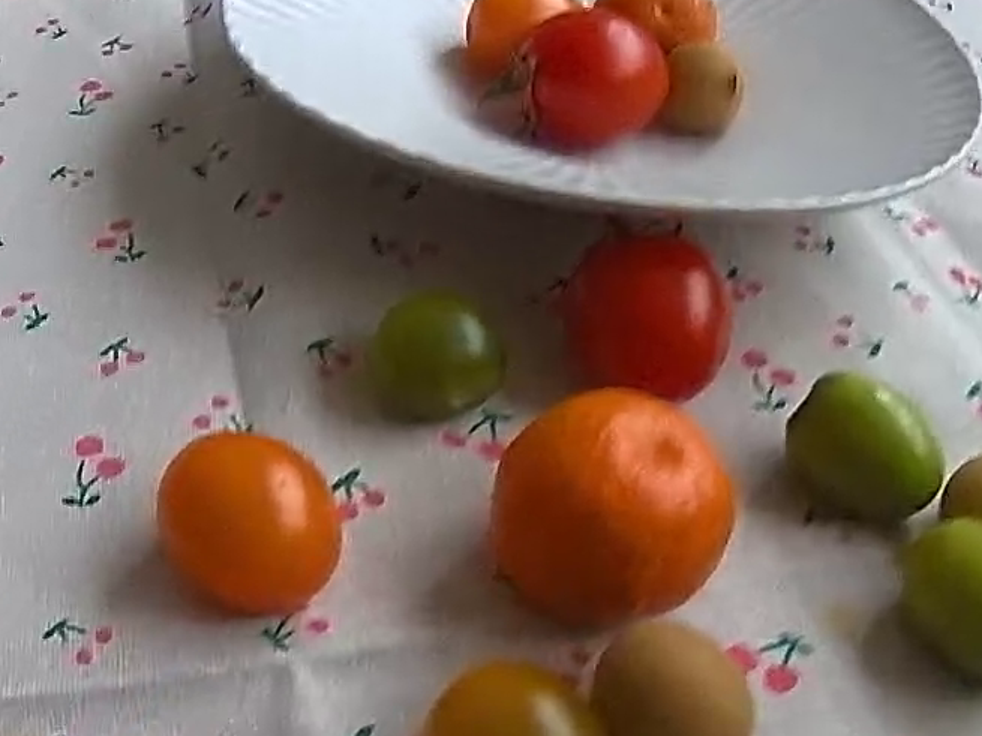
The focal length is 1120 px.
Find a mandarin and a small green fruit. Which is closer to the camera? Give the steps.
Mandarin: pixel (610, 501), depth ~ 18.2 cm
Small green fruit: pixel (859, 447), depth ~ 21.1 cm
Comparison: 18.2 < 21.1
Closer: mandarin
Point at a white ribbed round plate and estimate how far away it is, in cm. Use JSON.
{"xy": [351, 0], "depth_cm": 30.1}
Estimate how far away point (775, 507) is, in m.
0.225
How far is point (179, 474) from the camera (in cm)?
19.1
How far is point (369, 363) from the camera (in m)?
0.243
